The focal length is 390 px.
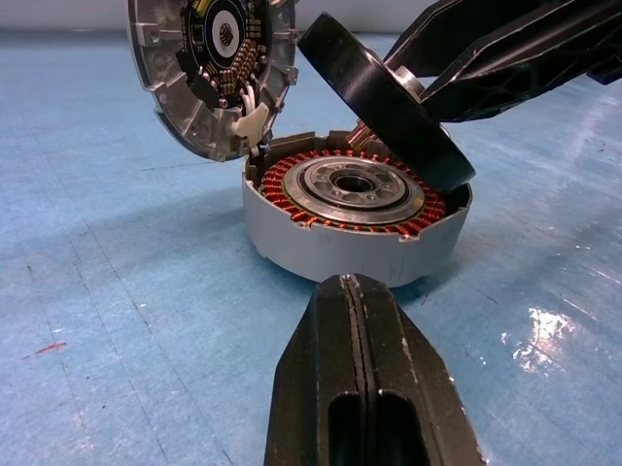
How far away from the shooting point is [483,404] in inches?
4.59

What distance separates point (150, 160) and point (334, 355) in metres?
0.18

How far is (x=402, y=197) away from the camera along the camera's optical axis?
155mm

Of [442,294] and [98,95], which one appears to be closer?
[442,294]

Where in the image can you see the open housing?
[352,226]

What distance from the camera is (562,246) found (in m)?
0.20

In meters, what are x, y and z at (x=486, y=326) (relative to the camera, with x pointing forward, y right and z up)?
(0.143, 0.065, -0.034)

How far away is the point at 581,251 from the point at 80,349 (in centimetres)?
22.3

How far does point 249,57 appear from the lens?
0.502 ft

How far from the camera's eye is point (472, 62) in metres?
0.11

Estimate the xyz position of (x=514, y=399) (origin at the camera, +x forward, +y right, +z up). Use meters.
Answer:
(0.119, 0.063, -0.052)

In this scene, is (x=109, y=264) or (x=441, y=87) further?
(x=109, y=264)

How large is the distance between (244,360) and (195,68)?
0.325 feet

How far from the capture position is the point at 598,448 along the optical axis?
0.11 metres

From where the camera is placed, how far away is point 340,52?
0.370 ft

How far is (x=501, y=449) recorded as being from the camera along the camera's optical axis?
0.10 metres

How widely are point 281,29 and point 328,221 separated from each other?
0.291 feet

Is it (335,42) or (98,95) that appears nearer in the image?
(335,42)
